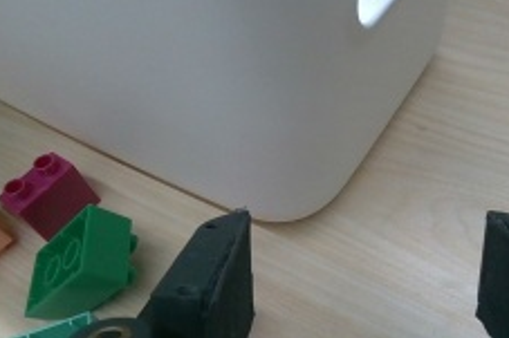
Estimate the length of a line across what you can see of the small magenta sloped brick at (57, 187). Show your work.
Real size ≈ 3.0 cm
Edge pixels: (21, 216), (78, 172)
Size in pixels = √((78 − 21)² + (216 − 172)²) = 72 px
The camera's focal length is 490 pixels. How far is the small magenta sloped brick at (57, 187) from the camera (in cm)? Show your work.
Depth = focal length × real size / size in pixels = 490 × 3.0 / 72 = 20.4 cm
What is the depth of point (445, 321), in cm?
19.6
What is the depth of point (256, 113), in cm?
15.9
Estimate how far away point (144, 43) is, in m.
0.150
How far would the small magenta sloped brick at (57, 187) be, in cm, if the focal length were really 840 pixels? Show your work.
Depth = focal length × real size / size in pixels = 840 × 3.0 / 72 = 35.0 cm
